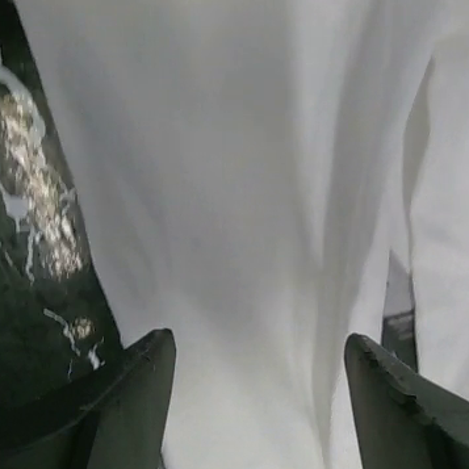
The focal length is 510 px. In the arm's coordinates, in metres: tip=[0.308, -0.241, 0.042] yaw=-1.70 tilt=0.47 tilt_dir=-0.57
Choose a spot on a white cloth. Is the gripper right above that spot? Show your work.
White cloth: at (230, 101)
Going straight down, the gripper lands at: (241, 302)
Offset right in the image ≈ -0.004 m
Offset up in the image ≈ 0.066 m
Image right, in the arm's axes = (cos(yaw), sin(yaw)) = (cos(-1.70), sin(-1.70)) = (-0.129, -0.992)
Image up, in the arm's axes = (-sin(yaw), cos(yaw)) = (0.992, -0.129)
Move = offset right × image right + offset up × image up = -0.004 × (-0.129, -0.992) + 0.066 × (0.992, -0.129) = (0.066, -0.005) m
Target = tip + move = (0.308, -0.241) + (0.066, -0.005) = (0.374, -0.246) m
Length of the move = √(0.066² + (-0.005)²) = 0.066 m
Lined up (within 0.02 m)? 0.066 ≥ 0.02, so no
